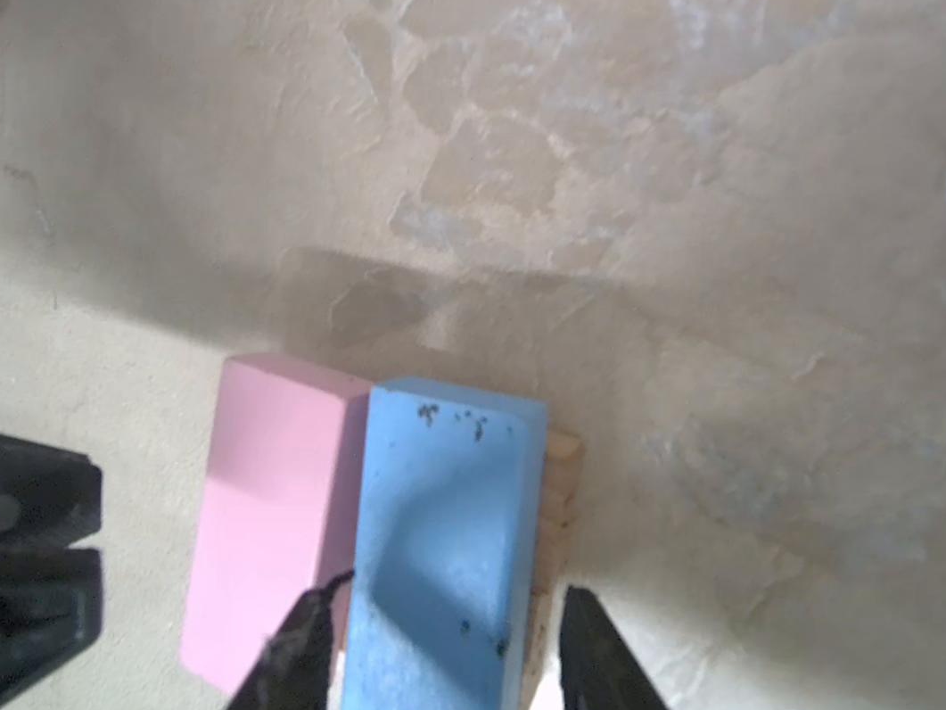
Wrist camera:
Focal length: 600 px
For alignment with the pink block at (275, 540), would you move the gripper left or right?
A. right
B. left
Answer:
B
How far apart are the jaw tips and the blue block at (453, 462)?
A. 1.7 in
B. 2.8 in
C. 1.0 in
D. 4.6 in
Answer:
C
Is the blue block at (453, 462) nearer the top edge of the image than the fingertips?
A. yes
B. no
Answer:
A
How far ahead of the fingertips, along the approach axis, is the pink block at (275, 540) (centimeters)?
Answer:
2.1 cm
